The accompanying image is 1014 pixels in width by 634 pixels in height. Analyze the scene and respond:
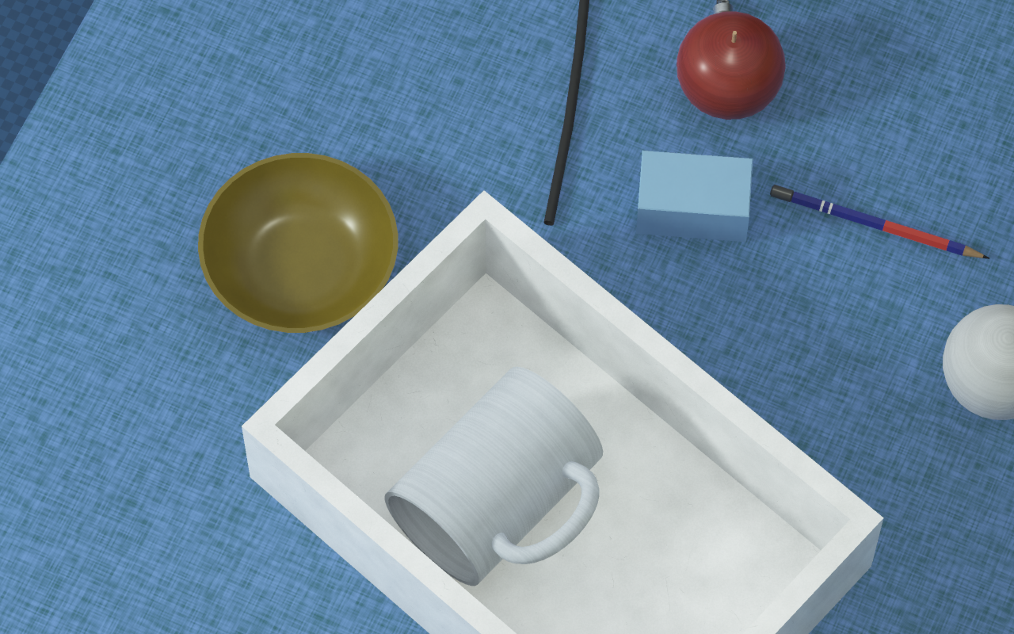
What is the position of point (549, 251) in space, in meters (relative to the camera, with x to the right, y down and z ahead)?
(0.024, -0.037, 2.080)

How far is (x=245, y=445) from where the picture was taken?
2.06 m

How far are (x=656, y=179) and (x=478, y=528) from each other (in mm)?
257

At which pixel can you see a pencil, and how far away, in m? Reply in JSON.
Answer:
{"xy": [874, 222], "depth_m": 2.164}

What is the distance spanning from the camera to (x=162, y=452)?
83.03 inches

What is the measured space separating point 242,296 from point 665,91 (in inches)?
11.40

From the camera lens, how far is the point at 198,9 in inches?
87.90

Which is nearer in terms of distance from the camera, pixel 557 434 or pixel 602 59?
pixel 557 434

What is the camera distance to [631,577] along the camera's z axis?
6.804 feet

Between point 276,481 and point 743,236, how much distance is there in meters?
0.32

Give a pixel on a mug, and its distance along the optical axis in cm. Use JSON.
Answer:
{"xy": [500, 479], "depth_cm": 202.3}

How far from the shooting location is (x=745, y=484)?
209.3 centimetres

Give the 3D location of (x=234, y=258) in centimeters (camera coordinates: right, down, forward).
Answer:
(-16.1, -3.4, 215.1)

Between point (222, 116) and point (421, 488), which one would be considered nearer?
point (421, 488)

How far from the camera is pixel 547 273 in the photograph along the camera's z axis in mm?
2078

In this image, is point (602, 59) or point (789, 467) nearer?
point (789, 467)

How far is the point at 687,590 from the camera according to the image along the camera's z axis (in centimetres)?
207.0

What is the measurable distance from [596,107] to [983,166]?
23.6cm

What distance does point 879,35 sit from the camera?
7.301 ft
